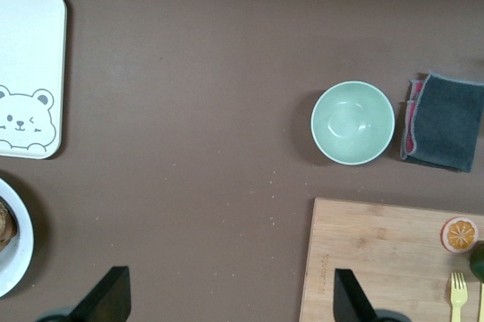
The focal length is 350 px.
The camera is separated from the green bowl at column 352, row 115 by 53.2 cm.
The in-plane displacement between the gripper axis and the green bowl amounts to 15.9 cm to the right and 7.0 cm up.
